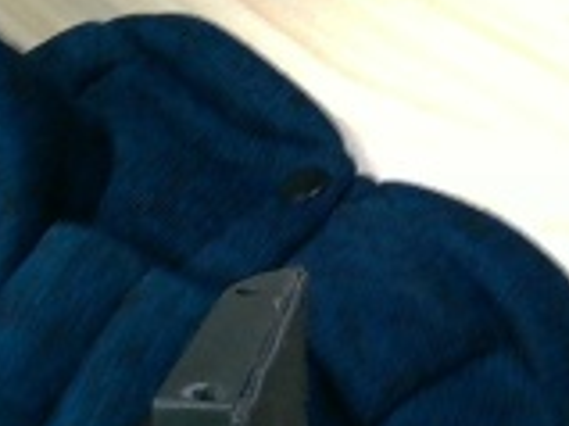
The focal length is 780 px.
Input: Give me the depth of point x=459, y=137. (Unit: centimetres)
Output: 20.7 centimetres
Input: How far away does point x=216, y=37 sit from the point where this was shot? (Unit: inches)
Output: 8.7 inches
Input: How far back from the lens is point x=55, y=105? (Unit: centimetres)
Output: 19.4 centimetres
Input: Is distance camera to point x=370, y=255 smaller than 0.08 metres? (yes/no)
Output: no
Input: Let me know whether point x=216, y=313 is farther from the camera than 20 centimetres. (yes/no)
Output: no
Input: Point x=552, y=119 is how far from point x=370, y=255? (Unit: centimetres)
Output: 7.5 centimetres
